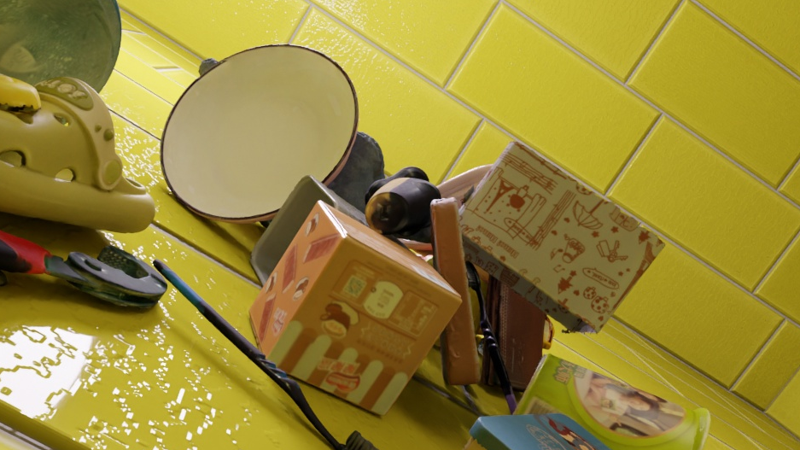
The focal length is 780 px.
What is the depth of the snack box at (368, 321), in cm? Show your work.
Edge pixels: (276, 264), (425, 357)
Real span across the view ~ 11.5 cm
Span in the image = sqrt((425 - 276)**2 + (357 - 264)**2) = 176 px
Distance = focal length * real span / span in the image = 780 * 11.5 / 176 = 51.0 cm
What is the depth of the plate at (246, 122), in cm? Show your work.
Edge pixels: (162, 133), (357, 133)
Real span across the view ~ 18.1 cm
Span in the image = 357 - 162 = 195 px
Distance = focal length * real span / span in the image = 780 * 18.1 / 195 = 72.4 cm
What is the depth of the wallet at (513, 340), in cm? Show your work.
Edge pixels: (492, 275), (487, 385)
Real span across the view ~ 11.0 cm
Span in the image = sqrt((492 - 487)**2 + (385 - 275)**2) = 110 px
Distance = focal length * real span / span in the image = 780 * 11.0 / 110 = 78.0 cm
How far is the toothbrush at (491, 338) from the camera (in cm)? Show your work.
Edge pixels: (466, 262), (512, 413)
Real span across the view ~ 14.2 cm
Span in the image = sqrt((512 - 466)**2 + (413 - 262)**2) = 158 px
Distance = focal length * real span / span in the image = 780 * 14.2 / 158 = 70.1 cm
